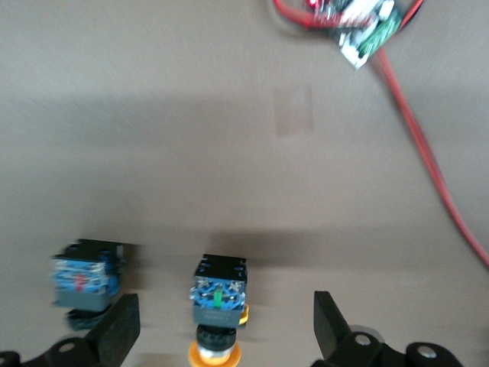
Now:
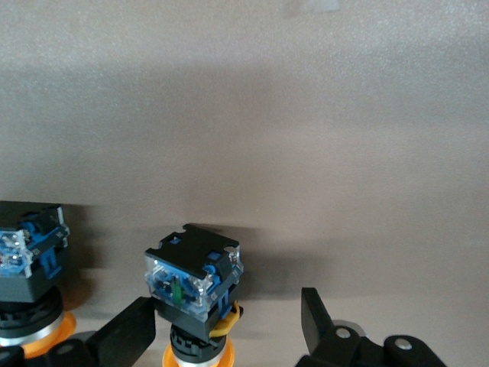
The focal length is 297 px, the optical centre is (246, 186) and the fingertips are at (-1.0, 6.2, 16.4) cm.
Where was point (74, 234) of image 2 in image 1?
[128, 264]
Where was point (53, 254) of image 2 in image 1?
[115, 278]
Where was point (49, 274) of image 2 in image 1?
[111, 291]
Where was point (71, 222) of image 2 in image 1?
[127, 256]
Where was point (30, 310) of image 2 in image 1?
[97, 316]
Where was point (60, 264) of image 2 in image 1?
[119, 285]
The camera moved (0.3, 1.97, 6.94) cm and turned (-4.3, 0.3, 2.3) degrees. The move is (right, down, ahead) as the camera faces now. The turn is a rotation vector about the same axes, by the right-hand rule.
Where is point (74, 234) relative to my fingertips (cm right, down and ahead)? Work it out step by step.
Match in image 1: (128, 264)
Lens distortion: small
With the camera's turn undone = (128, 264) rotated by (4.3, -0.3, -2.3) degrees = (131, 245)
Shift in x = 131 - 74 = 57 px
Pixels from centre = 131 - 246 = -115 px
Depth = (focal length * move right - pixels from centre * move ahead) / shift = (297 * 0.3 - (-115) * 6.94) / 57 = (89.1 - (-798.1)) / 57 = 887.2 / 57 = 15.6 cm
Right of the camera ~ -9.2 cm
Down from the camera ~ 2.5 cm
From the fingertips = (right, down, depth) - fingertips = (-9.2, 2.5, 15.6) - (-1.0, 6.2, 16.4) = (-8.2, -3.7, -0.8) cm
Between the fingers? no
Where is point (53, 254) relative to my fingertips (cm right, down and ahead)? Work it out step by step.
Match in image 1: (115, 278)
Lens distortion: small
With the camera's turn undone = (115, 278) rotated by (4.3, -0.3, -2.3) degrees = (119, 259)
Shift in x = 119 - 53 = 66 px
Pixels from centre = 119 - 246 = -127 px
Depth = (focal length * move right - pixels from centre * move ahead) / shift = (297 * 0.3 - (-127) * 6.94) / 66 = (89.1 - (-881.38)) / 66 = 970.48 / 66 = 14.7 cm
Right of the camera ~ -9.7 cm
Down from the camera ~ 3.4 cm
From the fingertips = (right, down, depth) - fingertips = (-9.7, 3.4, 14.7) - (-1.0, 6.2, 16.4) = (-8.7, -2.8, -1.7) cm
Between the fingers? no
